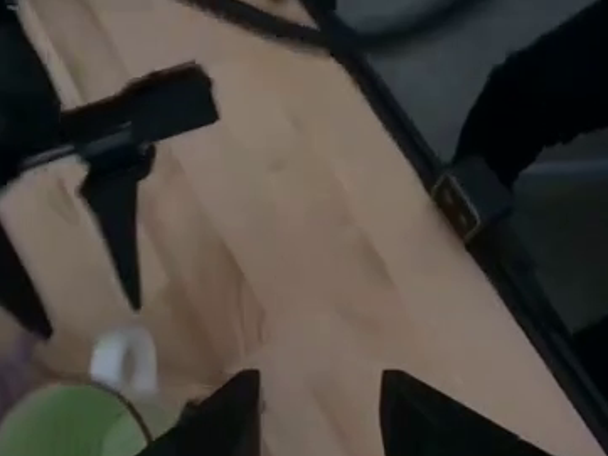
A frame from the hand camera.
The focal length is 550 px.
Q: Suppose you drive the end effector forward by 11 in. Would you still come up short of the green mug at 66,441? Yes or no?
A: no
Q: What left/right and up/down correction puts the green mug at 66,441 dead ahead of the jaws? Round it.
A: left by 5 in and down by 4 in
